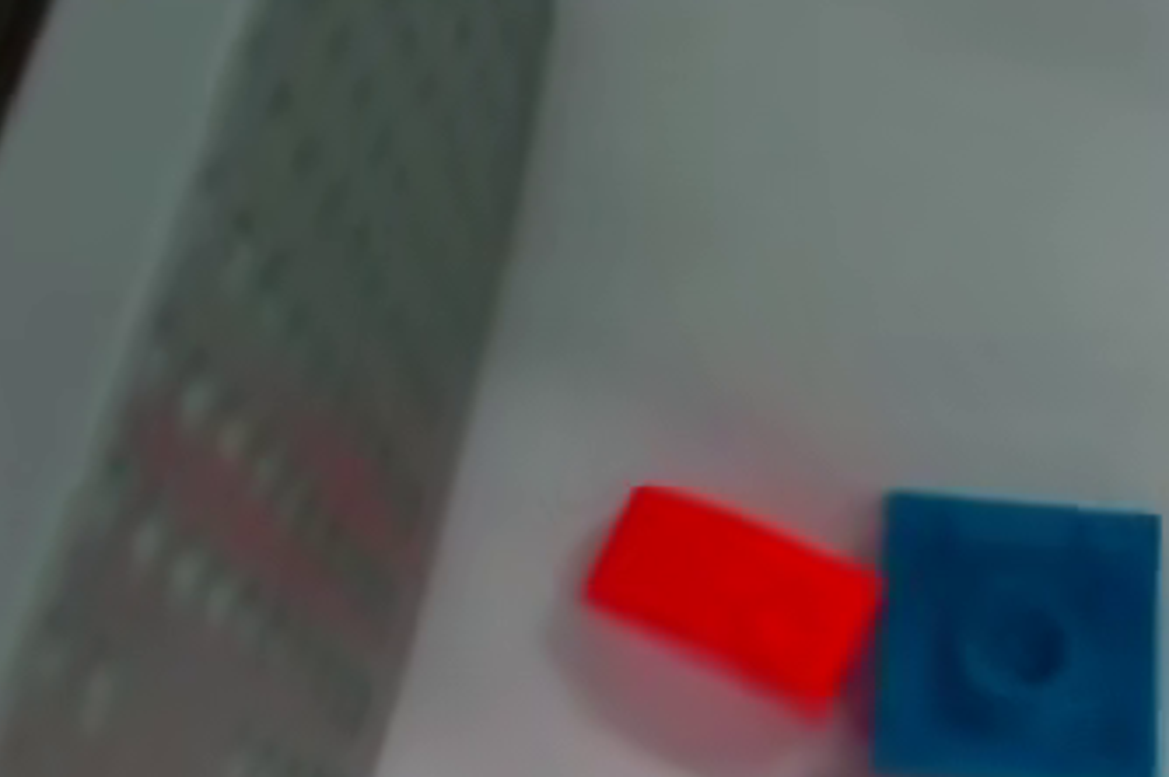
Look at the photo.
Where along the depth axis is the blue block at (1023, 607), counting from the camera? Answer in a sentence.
From where the picture was taken, the blue block at (1023, 607) is about 24.7 cm away.

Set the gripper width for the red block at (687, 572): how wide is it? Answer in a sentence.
The real-world width of the red block at (687, 572) is close to 1.6 cm.

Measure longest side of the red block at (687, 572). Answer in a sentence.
The longest measurement of the red block at (687, 572) is around 3.2 cm.

